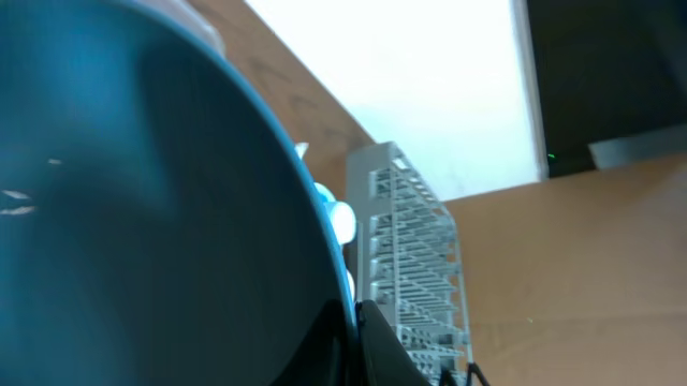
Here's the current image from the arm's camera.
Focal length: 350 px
In this image, the depth of pixel (204, 317) is roughly 133 millimetres.
Seen from the camera, pixel (670, 50) lies at a depth of 667 millimetres.
The camera sees pixel (418, 282) at a depth of 807 millimetres.
Pixel (271, 104) appears at a camera distance of 534 millimetres.
From the viewpoint of this photo, pixel (205, 368) is 132 millimetres away.
